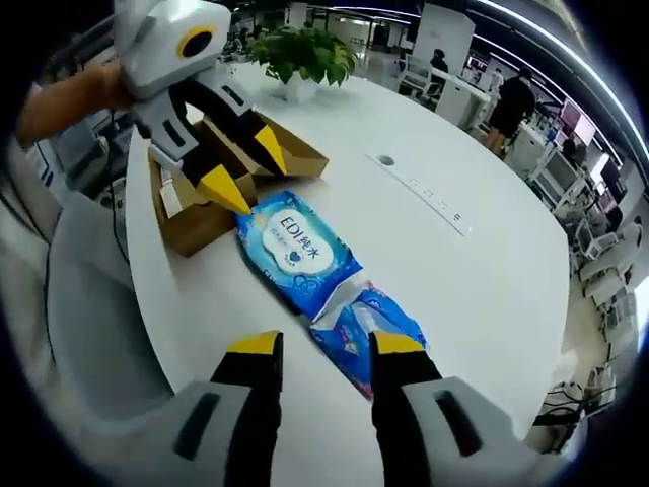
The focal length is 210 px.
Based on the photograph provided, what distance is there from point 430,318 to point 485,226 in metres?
0.286

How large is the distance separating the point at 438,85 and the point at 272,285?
11.078 ft

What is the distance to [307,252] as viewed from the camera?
28.4cm

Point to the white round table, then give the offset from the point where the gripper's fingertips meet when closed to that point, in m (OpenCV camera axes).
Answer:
(487, 253), offset (0.329, -0.028, 0.227)

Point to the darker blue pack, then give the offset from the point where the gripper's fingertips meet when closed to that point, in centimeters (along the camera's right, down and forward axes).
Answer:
[351,339], offset (1.7, 5.3, 8.7)

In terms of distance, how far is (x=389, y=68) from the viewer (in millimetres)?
3539

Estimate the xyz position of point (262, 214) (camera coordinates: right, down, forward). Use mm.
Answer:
(-95, -38, 310)

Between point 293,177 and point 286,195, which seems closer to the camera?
point 286,195

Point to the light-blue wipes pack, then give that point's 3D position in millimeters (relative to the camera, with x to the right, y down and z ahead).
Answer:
(300, 252), at (-33, 16, 283)

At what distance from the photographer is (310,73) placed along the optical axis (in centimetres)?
52.0

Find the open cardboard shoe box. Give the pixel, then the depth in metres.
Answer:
(203, 208), 0.263 metres

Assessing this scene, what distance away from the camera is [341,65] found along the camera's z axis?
1.686 feet

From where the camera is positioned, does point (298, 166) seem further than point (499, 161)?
No

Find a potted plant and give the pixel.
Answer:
(305, 52)

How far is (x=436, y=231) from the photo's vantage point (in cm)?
37.1

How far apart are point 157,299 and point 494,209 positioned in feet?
2.504

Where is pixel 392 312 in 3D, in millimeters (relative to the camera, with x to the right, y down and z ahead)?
(78, 85, 229)

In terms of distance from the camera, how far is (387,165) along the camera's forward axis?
0.468 metres

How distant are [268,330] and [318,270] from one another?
106mm

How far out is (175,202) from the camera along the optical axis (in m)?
0.282

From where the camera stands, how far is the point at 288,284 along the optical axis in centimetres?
26.1

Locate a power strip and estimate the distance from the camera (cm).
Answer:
(425,188), 43.9 cm

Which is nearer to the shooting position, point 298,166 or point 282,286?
point 282,286
